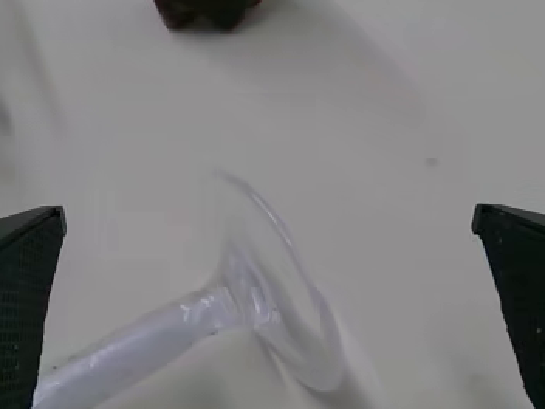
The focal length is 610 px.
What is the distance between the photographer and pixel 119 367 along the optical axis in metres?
0.181

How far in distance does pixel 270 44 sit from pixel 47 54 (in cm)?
10.5

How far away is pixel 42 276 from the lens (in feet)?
0.292

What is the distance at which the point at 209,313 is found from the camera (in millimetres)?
192

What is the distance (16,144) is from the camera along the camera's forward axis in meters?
0.241

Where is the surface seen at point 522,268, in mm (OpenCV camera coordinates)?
(36, 9, 93)

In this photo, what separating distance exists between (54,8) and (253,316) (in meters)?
0.199

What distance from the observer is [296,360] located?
185 mm

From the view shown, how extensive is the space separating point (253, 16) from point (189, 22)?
0.102ft

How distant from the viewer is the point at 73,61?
27.3 centimetres

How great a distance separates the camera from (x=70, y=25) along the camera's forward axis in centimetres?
28.8

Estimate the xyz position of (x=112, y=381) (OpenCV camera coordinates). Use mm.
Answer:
(-47, 52, 178)

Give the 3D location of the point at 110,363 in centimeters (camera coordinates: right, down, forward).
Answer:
(-4.8, 4.7, 18.1)

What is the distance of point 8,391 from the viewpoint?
73 millimetres

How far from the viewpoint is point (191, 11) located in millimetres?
278

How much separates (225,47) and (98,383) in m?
0.164

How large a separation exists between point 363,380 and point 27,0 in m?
0.248
